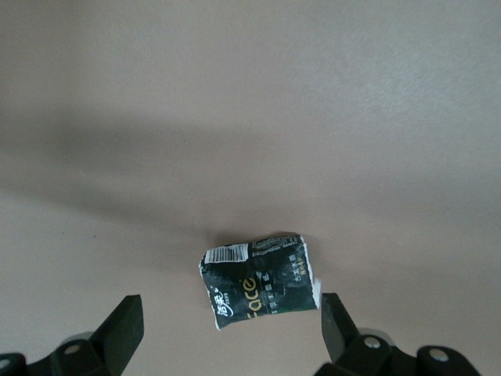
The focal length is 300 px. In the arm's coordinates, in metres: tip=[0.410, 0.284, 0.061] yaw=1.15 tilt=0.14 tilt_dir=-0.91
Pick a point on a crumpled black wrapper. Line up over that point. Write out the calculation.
Crumpled black wrapper: pixel (260, 280)
Where the gripper would land: (238, 268)
Offset right in the picture ≈ 0.015 m
Offset up in the picture ≈ -0.006 m
Picture right, in the arm's axes = (cos(yaw), sin(yaw)) = (cos(1.15), sin(1.15)) = (0.408, 0.913)
Picture up, in the arm's axes = (-sin(yaw), cos(yaw)) = (-0.913, 0.408)
Move = offset right × picture right + offset up × picture up = 0.015 × (0.408, 0.913) + (-0.006) × (-0.913, 0.408) = (0.012, 0.011) m
Target = tip + move = (0.410, 0.284) + (0.012, 0.011) = (0.422, 0.295) m
Distance to move = √(0.012² + 0.011²) = 0.016 m
Lined up already (within 0.02 m)? 0.016 < 0.02, so yes
